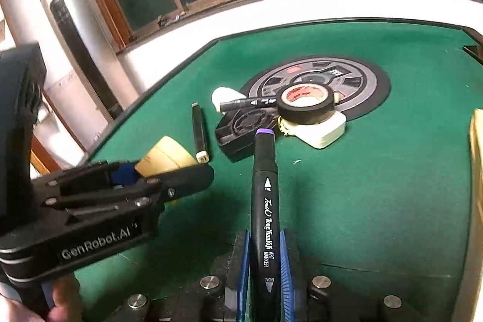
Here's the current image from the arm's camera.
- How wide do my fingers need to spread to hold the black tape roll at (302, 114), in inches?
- That'd be about 2.2 in.
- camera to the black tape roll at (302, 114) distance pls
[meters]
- 0.214 m, roughly.
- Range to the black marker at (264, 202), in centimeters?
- I'd say 13.0 cm.
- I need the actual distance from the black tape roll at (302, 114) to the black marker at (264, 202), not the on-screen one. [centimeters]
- Best guess: 11.7 cm.
